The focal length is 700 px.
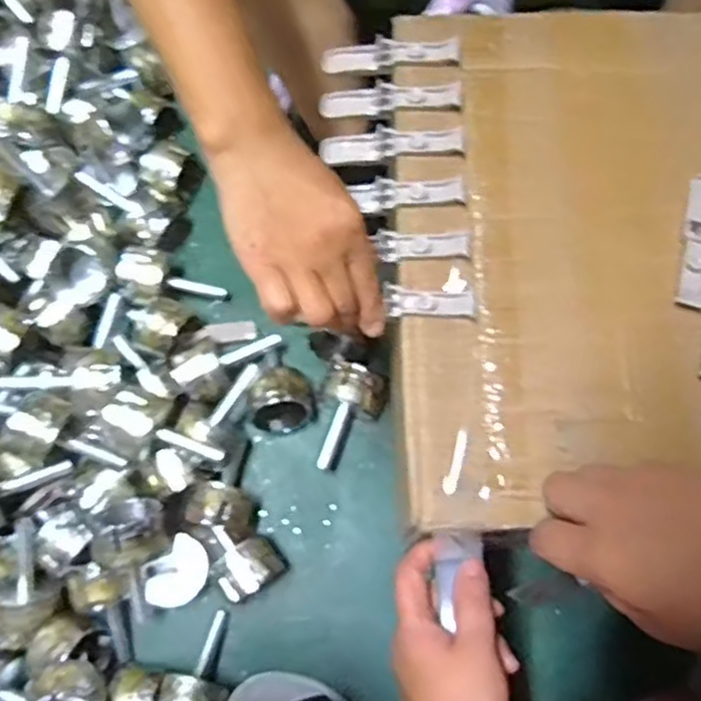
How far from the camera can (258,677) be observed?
677mm

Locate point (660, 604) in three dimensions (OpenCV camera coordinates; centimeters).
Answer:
(13.9, 11.4, 31.3)

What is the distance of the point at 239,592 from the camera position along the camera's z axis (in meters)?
0.652

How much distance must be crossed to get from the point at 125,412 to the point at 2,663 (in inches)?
9.43

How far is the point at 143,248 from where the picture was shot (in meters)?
0.751

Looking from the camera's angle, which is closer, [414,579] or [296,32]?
[414,579]

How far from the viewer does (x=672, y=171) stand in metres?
0.476

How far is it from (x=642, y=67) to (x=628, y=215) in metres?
0.125

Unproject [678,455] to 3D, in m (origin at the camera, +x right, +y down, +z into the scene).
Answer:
(0.198, 0.063, 0.418)

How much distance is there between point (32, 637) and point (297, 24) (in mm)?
586

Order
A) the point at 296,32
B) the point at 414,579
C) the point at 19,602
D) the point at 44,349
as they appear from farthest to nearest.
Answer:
the point at 44,349 > the point at 19,602 > the point at 296,32 > the point at 414,579

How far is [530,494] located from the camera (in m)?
0.414

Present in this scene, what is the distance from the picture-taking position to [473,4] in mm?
578

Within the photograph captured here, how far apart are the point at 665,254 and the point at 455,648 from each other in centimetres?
28.2

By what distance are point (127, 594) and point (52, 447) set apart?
154 millimetres

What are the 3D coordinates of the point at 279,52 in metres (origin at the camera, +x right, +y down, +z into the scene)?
(-0.062, -0.262, 0.614)

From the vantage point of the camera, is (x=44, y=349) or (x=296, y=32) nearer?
(x=296, y=32)

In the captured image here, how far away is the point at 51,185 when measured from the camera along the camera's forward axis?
2.510 ft

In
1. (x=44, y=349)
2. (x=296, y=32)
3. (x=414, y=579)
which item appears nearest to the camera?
(x=414, y=579)

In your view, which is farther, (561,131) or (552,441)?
(561,131)

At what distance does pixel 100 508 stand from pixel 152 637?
13.9 cm

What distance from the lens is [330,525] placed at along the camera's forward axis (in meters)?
0.715

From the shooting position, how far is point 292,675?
2.225 ft
